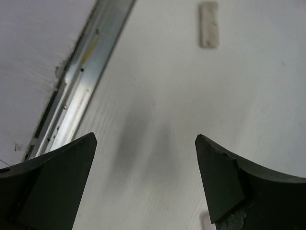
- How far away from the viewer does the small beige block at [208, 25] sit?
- 233 millimeters.
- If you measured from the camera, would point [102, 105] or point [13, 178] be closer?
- Point [13, 178].
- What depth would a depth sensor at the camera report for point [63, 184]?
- 99 millimeters.
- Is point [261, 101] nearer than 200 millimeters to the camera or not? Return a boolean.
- False
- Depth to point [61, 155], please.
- 98 millimeters.
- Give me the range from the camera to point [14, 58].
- 211 millimeters.
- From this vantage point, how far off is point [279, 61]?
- 241 millimeters.
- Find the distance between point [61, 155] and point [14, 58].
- 180 millimeters.
